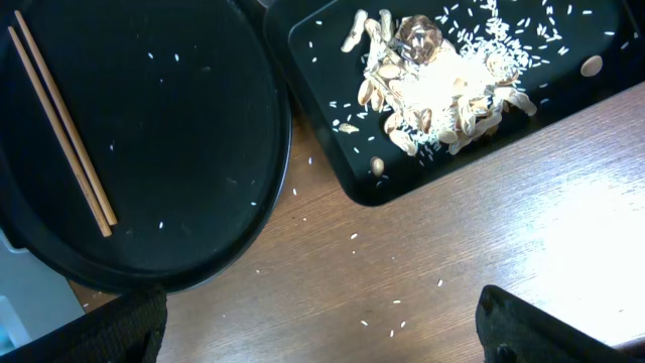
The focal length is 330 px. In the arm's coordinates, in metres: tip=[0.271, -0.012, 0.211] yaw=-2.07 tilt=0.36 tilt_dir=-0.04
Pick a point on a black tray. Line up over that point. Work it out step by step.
Black tray: at (326, 81)
Going straight down, the gripper lands at: (357, 198)
Offset right in the picture ≈ -0.031 m
Offset up in the picture ≈ 0.104 m
Picture right, in the arm's axes = (cos(yaw), sin(yaw)) = (cos(-2.07), sin(-2.07)) = (-0.479, -0.878)
Picture up, in the arm's axes = (-sin(yaw), cos(yaw)) = (0.878, -0.479)
Move = offset right × picture right + offset up × picture up = -0.031 × (-0.479, -0.878) + 0.104 × (0.878, -0.479) = (0.106, -0.023) m
Target = tip + move = (0.271, -0.012) + (0.106, -0.023) = (0.377, -0.035) m
Distance to move = √(0.106² + (-0.023)²) = 0.108 m
Lined up to begin with (within 0.02 m)? 0.108 ≥ 0.02, so no
